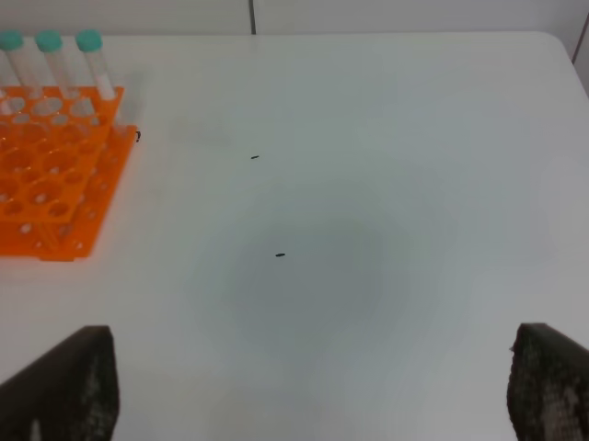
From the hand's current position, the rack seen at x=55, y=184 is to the left.
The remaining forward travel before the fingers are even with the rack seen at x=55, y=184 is 0.333 meters.
